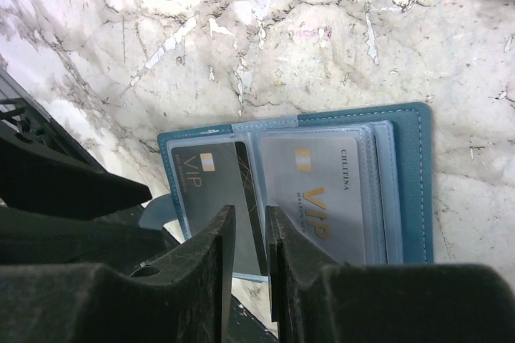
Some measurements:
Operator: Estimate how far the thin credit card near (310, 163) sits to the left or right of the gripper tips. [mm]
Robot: 28 millimeters right
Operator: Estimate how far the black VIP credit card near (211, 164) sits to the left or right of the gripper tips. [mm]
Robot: 25 millimeters left
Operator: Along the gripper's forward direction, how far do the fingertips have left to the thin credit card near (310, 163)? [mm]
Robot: approximately 13 millimeters
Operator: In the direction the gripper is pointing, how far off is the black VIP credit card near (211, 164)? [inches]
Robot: approximately 1.6 inches
